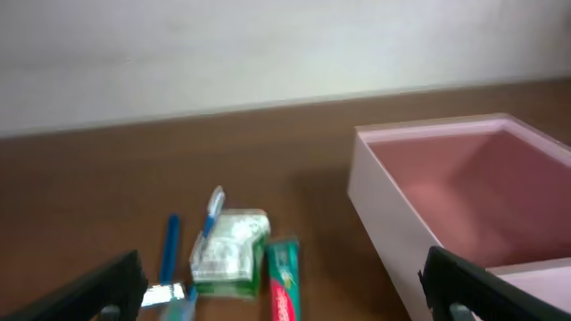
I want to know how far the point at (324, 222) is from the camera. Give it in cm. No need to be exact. The point at (324, 222) sits about 34 centimetres away.
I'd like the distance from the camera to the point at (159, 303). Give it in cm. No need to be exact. Around 25 centimetres.
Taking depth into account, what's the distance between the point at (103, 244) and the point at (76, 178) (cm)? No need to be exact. Close to 16 centimetres.
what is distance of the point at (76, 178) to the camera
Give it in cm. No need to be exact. Maybe 42 centimetres.
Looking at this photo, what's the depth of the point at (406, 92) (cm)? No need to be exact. About 68 centimetres from the camera.
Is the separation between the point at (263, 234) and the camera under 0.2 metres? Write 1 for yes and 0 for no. 0
